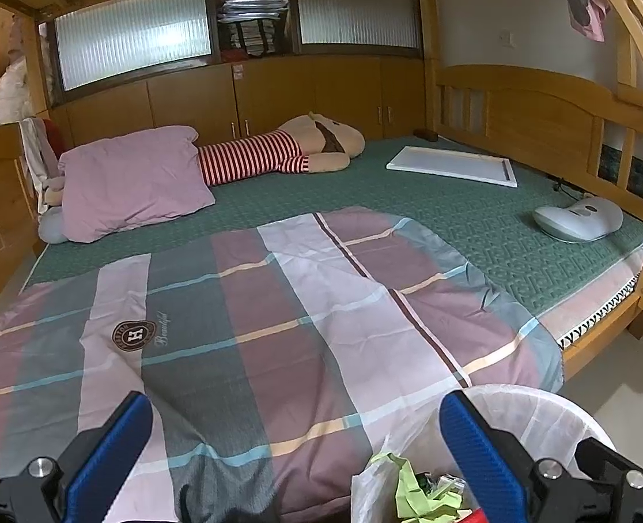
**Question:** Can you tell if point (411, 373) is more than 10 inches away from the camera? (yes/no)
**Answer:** yes

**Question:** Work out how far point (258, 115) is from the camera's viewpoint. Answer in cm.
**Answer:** 155.9 centimetres

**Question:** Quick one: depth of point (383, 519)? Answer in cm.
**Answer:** 27.9 centimetres

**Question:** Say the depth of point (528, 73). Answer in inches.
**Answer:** 45.9 inches

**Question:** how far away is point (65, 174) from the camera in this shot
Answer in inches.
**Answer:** 35.8 inches

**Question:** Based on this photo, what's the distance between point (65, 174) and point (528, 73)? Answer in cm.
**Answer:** 180.2 centimetres

